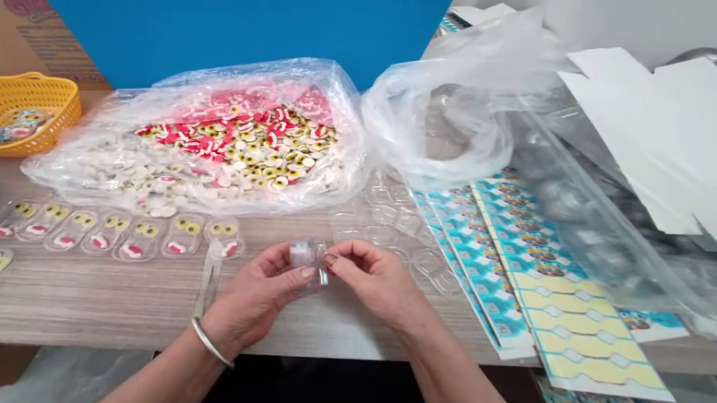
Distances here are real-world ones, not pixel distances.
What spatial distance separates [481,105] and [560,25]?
0.607 metres

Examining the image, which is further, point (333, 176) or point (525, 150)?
point (525, 150)

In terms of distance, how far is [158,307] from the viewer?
0.362m

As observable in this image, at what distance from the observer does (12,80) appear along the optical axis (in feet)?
1.196

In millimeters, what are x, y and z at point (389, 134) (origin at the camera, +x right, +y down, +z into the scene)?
(49, -141, 468)

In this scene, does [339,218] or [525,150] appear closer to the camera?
[339,218]

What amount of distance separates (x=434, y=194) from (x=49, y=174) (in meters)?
0.627

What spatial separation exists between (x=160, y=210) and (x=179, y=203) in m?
0.030

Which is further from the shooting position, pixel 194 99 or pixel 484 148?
pixel 484 148

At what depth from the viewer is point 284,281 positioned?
12.66 inches

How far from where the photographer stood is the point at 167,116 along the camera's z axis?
44.9 centimetres

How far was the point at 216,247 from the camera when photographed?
1.343 feet

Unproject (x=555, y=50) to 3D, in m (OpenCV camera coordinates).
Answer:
(0.364, -0.377, 0.577)

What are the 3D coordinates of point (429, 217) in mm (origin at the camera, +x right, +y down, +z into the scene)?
(106, 28, 518)

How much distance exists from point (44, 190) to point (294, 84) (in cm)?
49.1

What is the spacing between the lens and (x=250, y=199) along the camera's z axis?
1.461ft

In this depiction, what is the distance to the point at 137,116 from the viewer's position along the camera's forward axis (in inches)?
16.87

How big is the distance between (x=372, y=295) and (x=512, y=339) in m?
0.234

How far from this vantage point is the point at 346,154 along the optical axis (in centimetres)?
48.6

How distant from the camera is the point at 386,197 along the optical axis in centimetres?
51.6

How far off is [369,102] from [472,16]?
2.840 ft
